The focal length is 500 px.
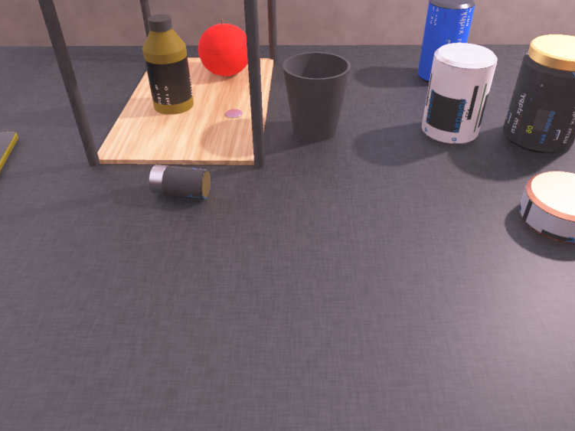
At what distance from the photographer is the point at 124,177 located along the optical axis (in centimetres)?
60.7

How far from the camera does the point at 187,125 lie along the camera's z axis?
0.691 meters

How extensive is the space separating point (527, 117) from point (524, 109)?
0.011 meters

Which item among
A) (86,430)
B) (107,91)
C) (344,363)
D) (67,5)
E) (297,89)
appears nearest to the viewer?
(86,430)

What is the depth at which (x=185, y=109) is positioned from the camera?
720 millimetres

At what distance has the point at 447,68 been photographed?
1.961ft

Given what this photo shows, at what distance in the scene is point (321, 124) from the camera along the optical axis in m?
0.646

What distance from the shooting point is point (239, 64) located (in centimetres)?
78.1

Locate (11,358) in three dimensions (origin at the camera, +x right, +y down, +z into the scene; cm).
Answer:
(-22.4, 11.6, 41.1)

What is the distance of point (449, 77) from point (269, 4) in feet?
1.146

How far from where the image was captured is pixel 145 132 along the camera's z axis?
0.678m

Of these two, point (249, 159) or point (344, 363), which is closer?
point (344, 363)

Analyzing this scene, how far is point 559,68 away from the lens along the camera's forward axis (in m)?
0.570

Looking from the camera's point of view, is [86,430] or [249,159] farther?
[249,159]

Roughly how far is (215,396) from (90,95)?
0.568 m

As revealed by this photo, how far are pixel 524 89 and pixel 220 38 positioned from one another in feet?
1.410

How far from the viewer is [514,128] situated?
2.099 ft

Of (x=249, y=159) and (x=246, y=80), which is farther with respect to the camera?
(x=246, y=80)

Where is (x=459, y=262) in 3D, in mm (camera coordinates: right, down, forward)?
(167, 46, 489)

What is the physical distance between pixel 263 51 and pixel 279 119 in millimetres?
254

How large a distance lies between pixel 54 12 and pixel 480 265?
0.494 m

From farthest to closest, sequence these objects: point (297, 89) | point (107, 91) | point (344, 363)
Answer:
point (107, 91) → point (297, 89) → point (344, 363)

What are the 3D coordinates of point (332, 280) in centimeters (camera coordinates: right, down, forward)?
(4.2, 6.1, 47.3)
